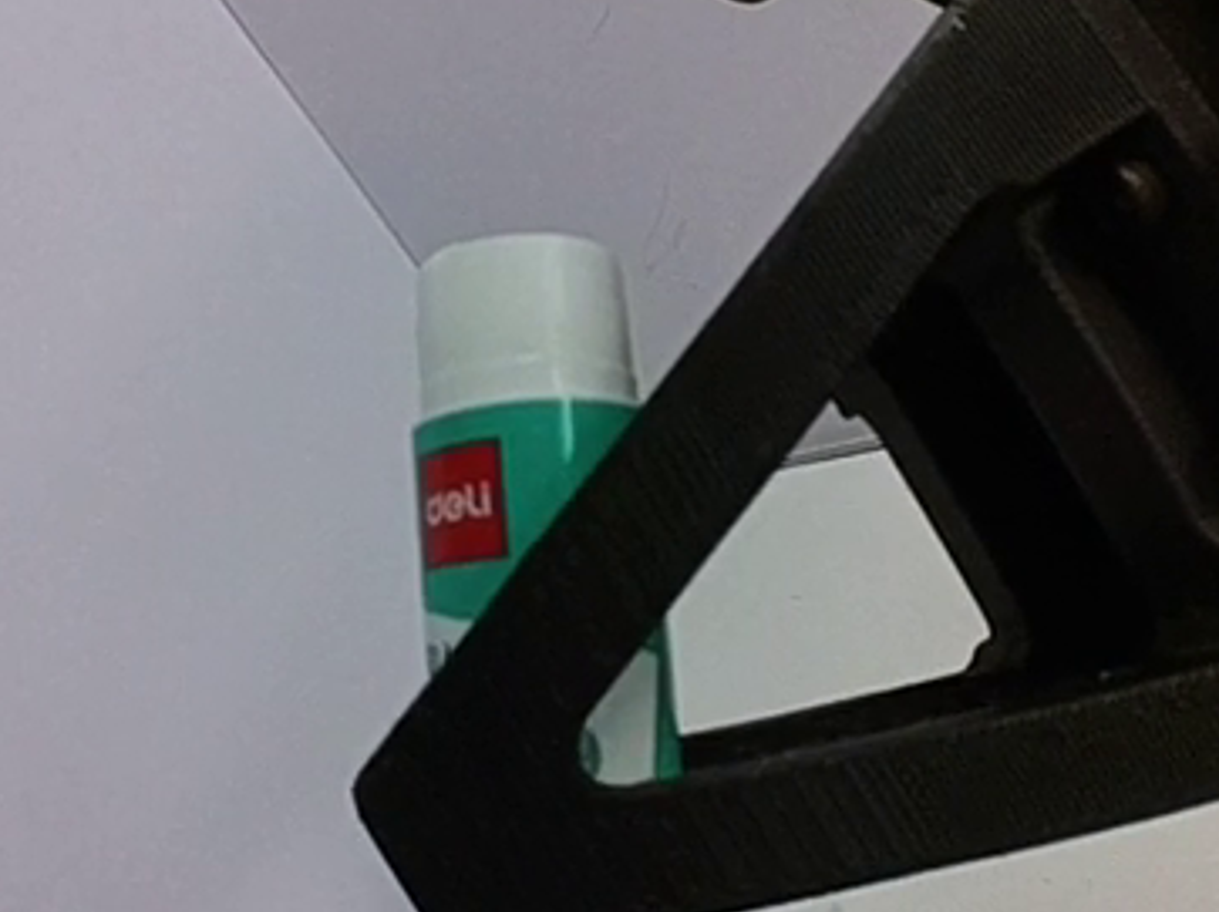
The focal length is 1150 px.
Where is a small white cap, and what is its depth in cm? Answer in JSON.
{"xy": [520, 311], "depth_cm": 8.9}
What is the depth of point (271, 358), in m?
0.77
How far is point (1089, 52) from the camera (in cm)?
7.0
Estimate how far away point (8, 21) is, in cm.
62.1
